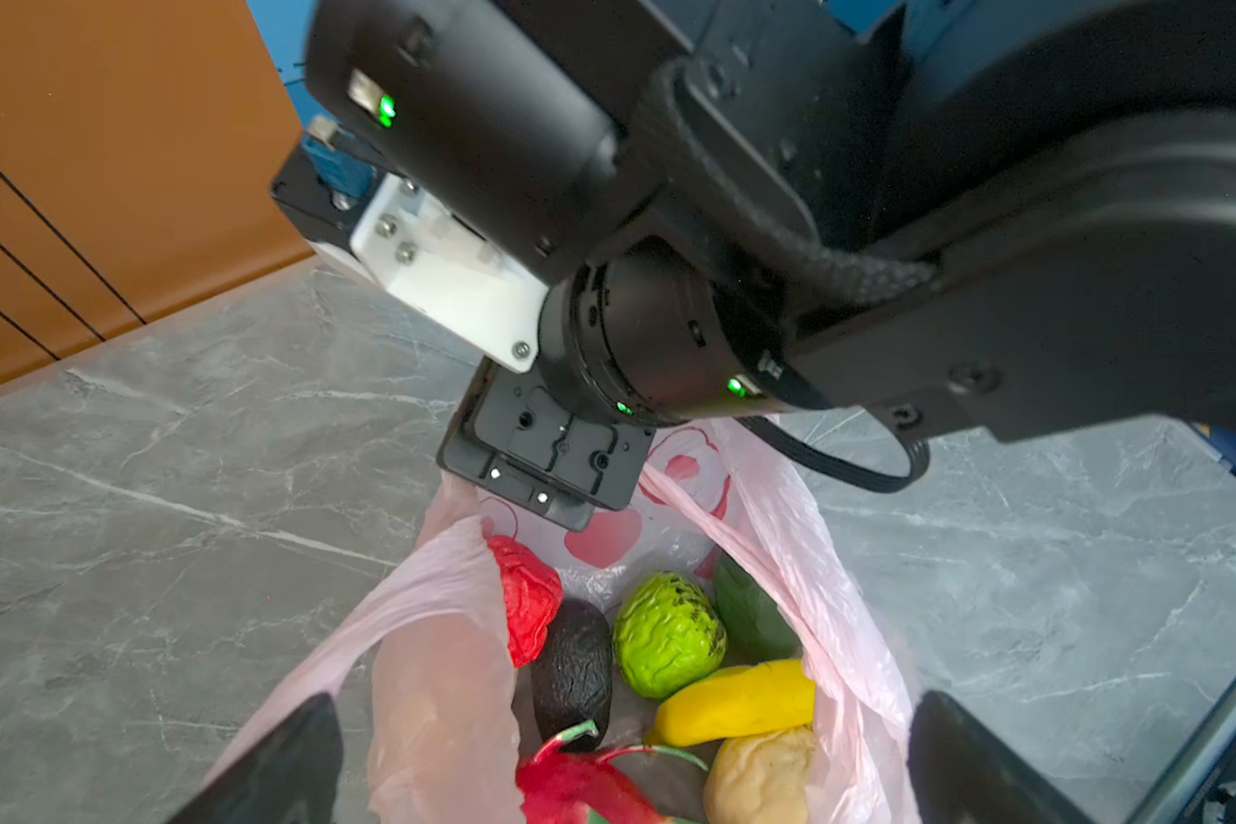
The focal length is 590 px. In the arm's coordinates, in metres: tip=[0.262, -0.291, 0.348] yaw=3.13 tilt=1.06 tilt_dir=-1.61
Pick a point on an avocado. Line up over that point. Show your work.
Avocado: at (571, 676)
Where the gripper would land: (596, 789)
Offset right in the image ≈ -0.017 m
Offset up in the image ≈ 0.055 m
Image right, in the arm's axes = (cos(yaw), sin(yaw)) = (cos(3.13), sin(3.13)) = (-1.000, 0.012)
Image up, in the arm's axes = (-sin(yaw), cos(yaw)) = (-0.012, -1.000)
Move = offset right × image right + offset up × image up = -0.017 × (-1.000, 0.012) + 0.055 × (-0.012, -1.000) = (0.016, -0.055) m
Goal = tip + move = (0.262, -0.291) + (0.016, -0.055) = (0.278, -0.346) m
Length of the move = √(0.016² + (-0.055)²) = 0.057 m
Lined up already (within 0.02 m)? 0.057 ≥ 0.02, so no
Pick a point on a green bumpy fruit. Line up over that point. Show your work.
Green bumpy fruit: at (670, 633)
Where the gripper would land: (596, 789)
Offset right in the image ≈ 0.043 m
Offset up in the image ≈ 0.076 m
Image right, in the arm's axes = (cos(yaw), sin(yaw)) = (cos(3.13), sin(3.13)) = (-1.000, 0.012)
Image up, in the arm's axes = (-sin(yaw), cos(yaw)) = (-0.012, -1.000)
Move = offset right × image right + offset up × image up = 0.043 × (-1.000, 0.012) + 0.076 × (-0.012, -1.000) = (-0.044, -0.075) m
Goal = tip + move = (0.262, -0.291) + (-0.044, -0.075) = (0.218, -0.366) m
Length of the move = √((-0.044)² + (-0.075)²) = 0.087 m
Lined up already (within 0.02 m)? 0.087 ≥ 0.02, so no
